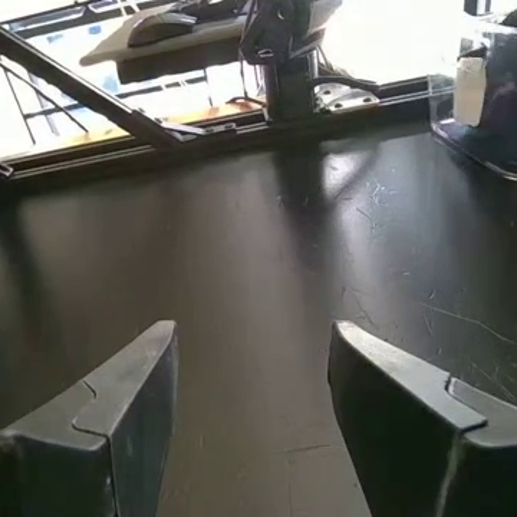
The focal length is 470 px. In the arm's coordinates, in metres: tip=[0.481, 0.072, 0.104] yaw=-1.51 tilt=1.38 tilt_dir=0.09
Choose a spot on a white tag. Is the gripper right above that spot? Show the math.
White tag: at (470, 66)
Spot straight below the gripper: below the picture
Gap right in the picture ≈ 0.183 m
Gap up in the picture ≈ 0.285 m
Picture right, in the arm's axes = (cos(yaw), sin(yaw)) = (cos(-1.51), sin(-1.51)) = (0.061, -0.998)
Picture up, in the arm's axes = (-sin(yaw), cos(yaw)) = (0.998, 0.061)
Move = gap right × picture right + gap up × picture up = 0.183 × (0.061, -0.998) + 0.285 × (0.998, 0.061) = (0.296, -0.165) m
New position = tip + move = (0.481, 0.072) + (0.296, -0.165) = (0.777, -0.093) m
Length of the move = √(0.296² + (-0.165)²) = 0.339 m
Lined up (within 0.02 m)? 0.339 ≥ 0.02, so no
